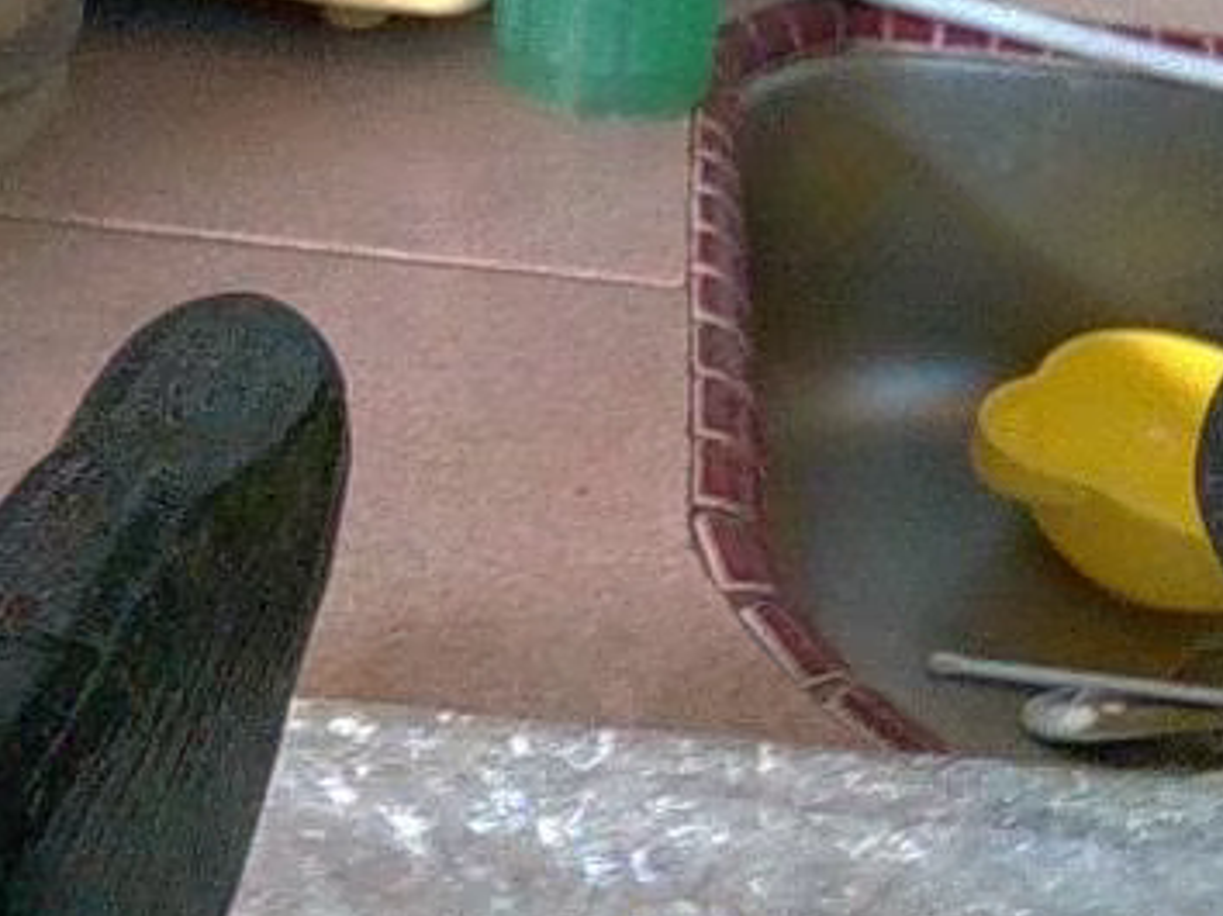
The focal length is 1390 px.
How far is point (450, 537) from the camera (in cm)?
22.6
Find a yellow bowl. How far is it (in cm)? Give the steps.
Location: (1086, 440)
Edge pixels: (1099, 334), (1109, 589)
Apparent span = √((1109 − 1099)² + (589 − 334)²) = 255 px
True span ≈ 8.5 cm
Depth = focal length × true span / apparent span = 1390 × 8.5 / 255 = 46.3 cm
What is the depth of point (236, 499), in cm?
7.9
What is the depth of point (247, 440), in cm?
8.2
